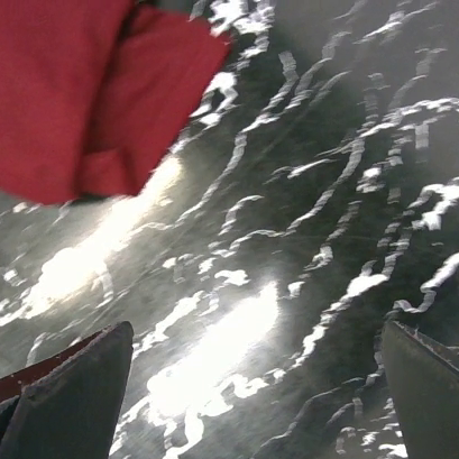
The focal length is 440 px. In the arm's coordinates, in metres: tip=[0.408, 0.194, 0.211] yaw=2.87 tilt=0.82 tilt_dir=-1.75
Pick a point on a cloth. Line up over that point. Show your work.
Cloth: pixel (52, 101)
Spot straight below the gripper: (282, 286)
Gap right in the image: about -0.174 m
Gap up in the image: about 0.143 m
Image right, in the arm's axes = (cos(yaw), sin(yaw)) = (cos(2.87), sin(2.87)) = (-0.963, 0.268)
Image up, in the arm's axes = (-sin(yaw), cos(yaw)) = (-0.268, -0.963)
Move = gap right * image right + gap up * image up = -0.174 * (-0.963, 0.268) + 0.143 * (-0.268, -0.963) = (0.129, -0.184) m
New position = tip + move = (0.408, 0.194) + (0.129, -0.184) = (0.537, 0.010) m
Length of the move = sqrt(0.129^2 + (-0.184)^2) = 0.225 m
Lined up before moving (within 0.02 m)? 0.225 >= 0.02, so no
